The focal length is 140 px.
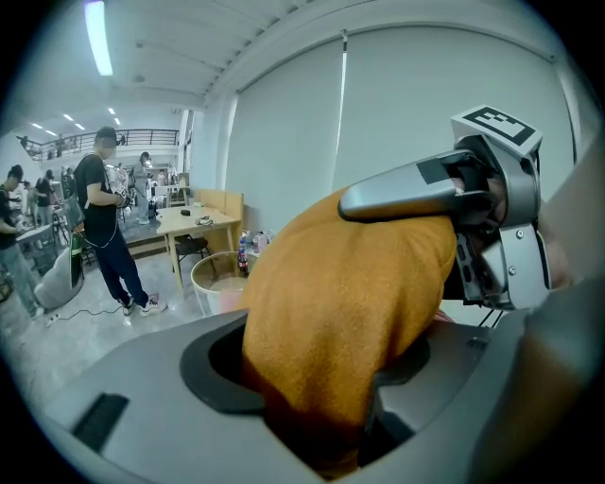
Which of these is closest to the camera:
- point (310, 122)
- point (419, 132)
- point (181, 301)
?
point (419, 132)

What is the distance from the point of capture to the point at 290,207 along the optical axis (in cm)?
128.1

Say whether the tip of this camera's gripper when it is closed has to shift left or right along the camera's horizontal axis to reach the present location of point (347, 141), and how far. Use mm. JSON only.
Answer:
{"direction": "right", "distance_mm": 280}

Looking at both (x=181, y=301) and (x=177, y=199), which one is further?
(x=177, y=199)

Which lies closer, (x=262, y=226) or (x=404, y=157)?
(x=404, y=157)

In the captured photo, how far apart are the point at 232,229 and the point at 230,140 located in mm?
1364

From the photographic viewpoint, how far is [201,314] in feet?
3.45

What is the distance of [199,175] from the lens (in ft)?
7.04

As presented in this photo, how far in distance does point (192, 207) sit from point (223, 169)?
2.385 ft

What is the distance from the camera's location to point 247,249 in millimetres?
1472

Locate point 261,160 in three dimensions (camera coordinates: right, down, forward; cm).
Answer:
(-47.0, -87.0, 138.0)

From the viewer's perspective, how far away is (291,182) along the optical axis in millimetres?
1213

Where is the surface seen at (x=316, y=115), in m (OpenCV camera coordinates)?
(0.089, -1.006, 0.927)

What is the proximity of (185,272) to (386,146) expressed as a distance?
94.37 inches

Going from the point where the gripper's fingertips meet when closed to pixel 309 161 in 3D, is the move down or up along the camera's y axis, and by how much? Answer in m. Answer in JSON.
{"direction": "up", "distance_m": 0.697}

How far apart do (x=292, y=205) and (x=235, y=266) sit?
0.90m

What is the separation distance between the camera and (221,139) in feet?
5.29

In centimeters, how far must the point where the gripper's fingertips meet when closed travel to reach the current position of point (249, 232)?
150.2

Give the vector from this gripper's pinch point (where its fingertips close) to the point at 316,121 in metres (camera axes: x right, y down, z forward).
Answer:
(0.080, -1.009, 0.832)

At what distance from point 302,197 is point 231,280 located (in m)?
1.11

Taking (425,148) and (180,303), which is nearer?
(425,148)

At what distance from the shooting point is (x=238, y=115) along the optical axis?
1500mm

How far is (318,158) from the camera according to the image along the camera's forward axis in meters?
1.01

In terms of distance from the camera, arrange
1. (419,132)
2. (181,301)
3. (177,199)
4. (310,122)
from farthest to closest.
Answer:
(177,199), (181,301), (310,122), (419,132)

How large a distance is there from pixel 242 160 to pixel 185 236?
1.16 m

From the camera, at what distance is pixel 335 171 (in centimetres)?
94.4

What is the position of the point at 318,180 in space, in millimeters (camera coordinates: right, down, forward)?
(100, -473, 1053)
